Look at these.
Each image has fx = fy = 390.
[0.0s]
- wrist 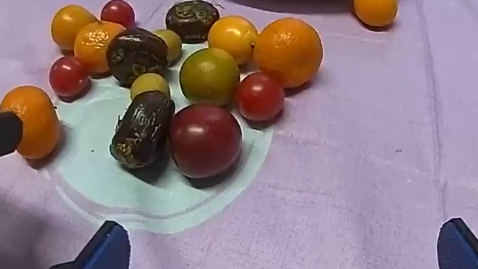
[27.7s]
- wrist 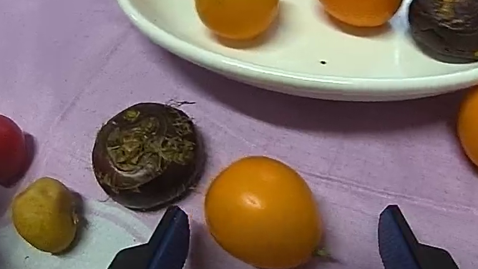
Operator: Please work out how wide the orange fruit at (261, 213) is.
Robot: 0.039 metres
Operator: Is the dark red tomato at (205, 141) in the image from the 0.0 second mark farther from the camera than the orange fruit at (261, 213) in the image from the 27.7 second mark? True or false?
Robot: true
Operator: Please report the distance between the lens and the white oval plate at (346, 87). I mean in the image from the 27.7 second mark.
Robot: 0.124 metres
